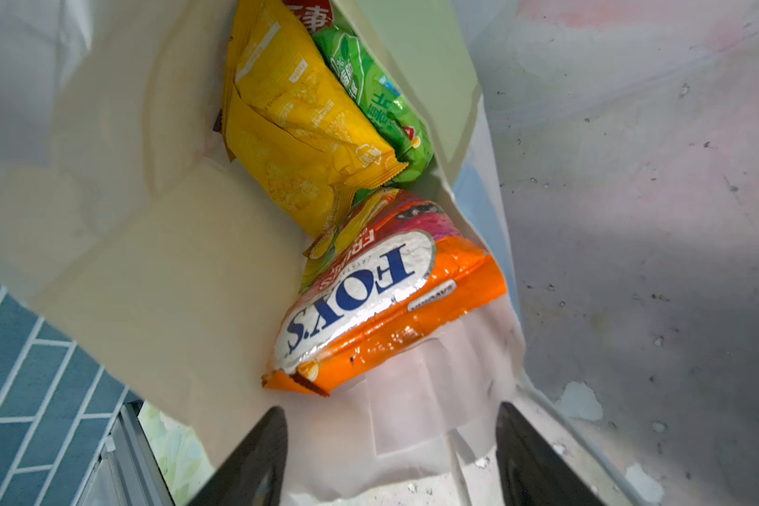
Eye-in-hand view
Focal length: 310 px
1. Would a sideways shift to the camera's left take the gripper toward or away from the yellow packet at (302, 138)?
Toward
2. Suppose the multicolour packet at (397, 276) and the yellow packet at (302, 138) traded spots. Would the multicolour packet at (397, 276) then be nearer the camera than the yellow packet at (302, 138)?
No
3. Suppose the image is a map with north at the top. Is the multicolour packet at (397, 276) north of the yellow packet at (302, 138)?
No
